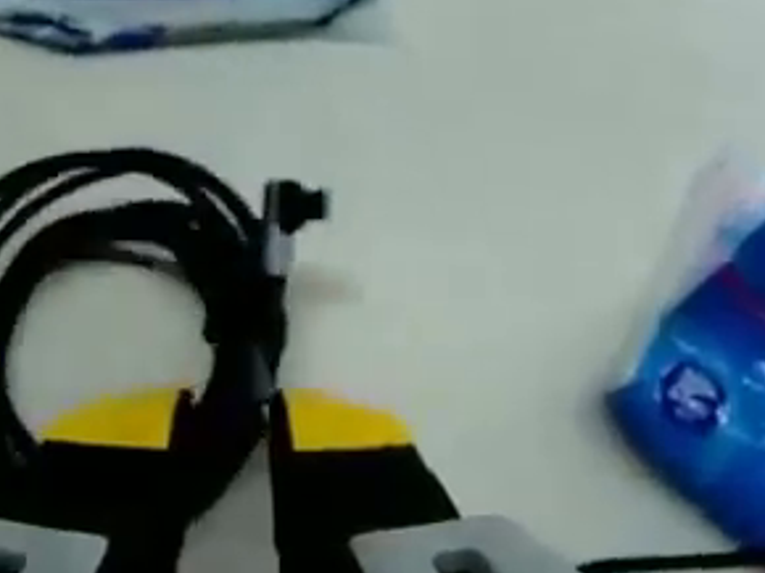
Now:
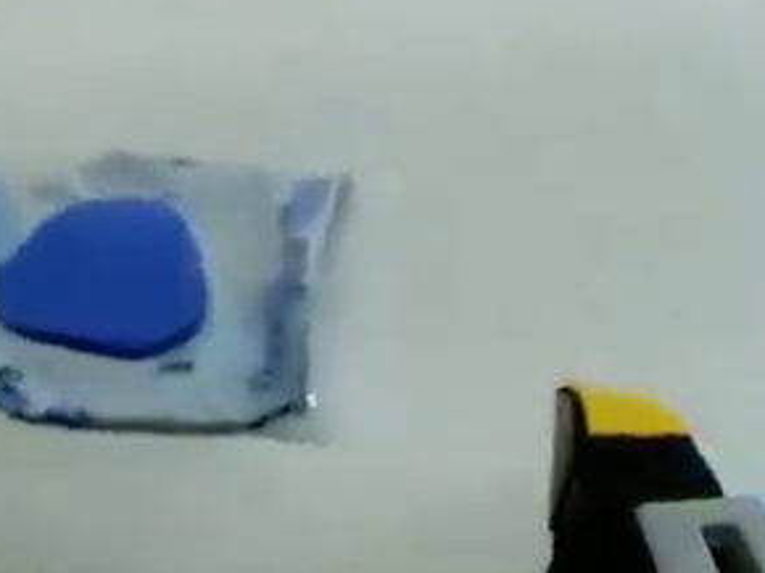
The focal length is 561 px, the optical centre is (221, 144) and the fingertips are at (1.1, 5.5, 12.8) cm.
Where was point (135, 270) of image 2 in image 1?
out of view
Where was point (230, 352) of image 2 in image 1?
out of view
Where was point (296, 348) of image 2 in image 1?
out of view
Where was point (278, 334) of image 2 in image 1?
out of view
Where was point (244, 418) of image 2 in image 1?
[311, 15]
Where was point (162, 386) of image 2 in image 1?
[228, 4]
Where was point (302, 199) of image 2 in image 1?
out of view
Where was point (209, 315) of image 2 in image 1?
out of view
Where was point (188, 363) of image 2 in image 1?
out of view
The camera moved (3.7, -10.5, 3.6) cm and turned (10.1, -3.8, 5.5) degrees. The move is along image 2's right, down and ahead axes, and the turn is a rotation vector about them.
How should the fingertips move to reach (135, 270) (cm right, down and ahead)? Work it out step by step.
Same point in image 1: out of view, so can't triangulate
Depth by eye ≈ 22.5 cm
Right of the camera ≈ -3.5 cm
Down from the camera ≈ 5.2 cm
Offset = (right, down, depth) - fingertips = (-3.5, 5.2, 22.5) - (1.1, 5.5, 12.8) = (-4.6, -0.3, 9.7) cm
Would the fingertips close on that exact spot? no
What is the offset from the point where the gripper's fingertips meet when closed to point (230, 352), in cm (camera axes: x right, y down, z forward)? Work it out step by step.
Same point in image 1: out of view, so can't triangulate
Depth by eye ≈ 18.8 cm
Right of the camera ≈ 0.3 cm
Down from the camera ≈ 7.3 cm
Offset = (right, down, depth) - fingertips = (0.3, 7.3, 18.8) - (1.1, 5.5, 12.8) = (-0.8, 1.8, 6.0) cm
Would the fingertips close on that exact spot? no
